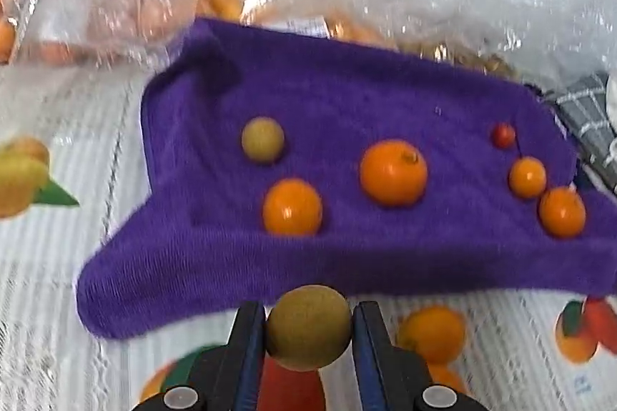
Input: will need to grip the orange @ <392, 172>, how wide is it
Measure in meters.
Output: 0.041 metres
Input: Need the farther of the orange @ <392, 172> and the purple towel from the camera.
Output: The orange
